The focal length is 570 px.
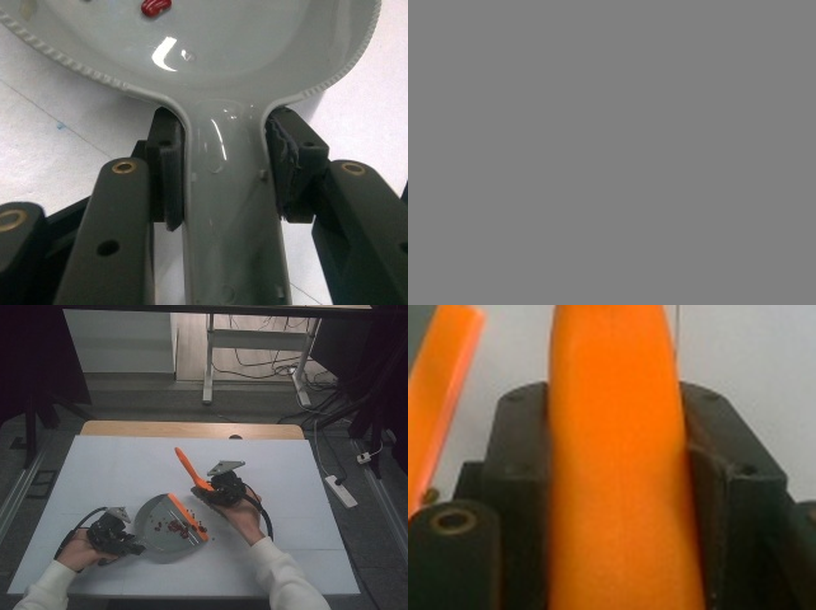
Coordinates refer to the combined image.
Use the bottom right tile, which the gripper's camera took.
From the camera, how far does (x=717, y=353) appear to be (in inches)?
8.13

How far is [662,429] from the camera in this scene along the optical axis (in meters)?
0.091

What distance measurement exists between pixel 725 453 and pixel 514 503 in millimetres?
30

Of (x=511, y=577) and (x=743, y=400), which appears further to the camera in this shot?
(x=743, y=400)

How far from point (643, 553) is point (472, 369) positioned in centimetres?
13.0

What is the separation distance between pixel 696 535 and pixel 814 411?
13.2 cm

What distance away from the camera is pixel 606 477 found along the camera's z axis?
0.086 m

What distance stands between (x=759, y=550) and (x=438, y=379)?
5.20 inches

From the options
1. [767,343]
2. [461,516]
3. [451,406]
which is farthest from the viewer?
[767,343]

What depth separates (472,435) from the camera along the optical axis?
0.182m

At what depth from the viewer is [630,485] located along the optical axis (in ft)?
0.281

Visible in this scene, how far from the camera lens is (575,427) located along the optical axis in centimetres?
9.0

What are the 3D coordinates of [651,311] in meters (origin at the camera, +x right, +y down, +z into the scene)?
(0.007, -0.028, 0.108)

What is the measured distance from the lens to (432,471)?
175mm

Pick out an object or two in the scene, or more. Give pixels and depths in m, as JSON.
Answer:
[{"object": "handle", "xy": [619, 519], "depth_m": 0.083}]

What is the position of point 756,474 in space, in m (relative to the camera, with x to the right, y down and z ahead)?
(0.019, 0.002, 0.078)

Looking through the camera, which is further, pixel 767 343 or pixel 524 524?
pixel 767 343

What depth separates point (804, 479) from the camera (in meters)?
0.190
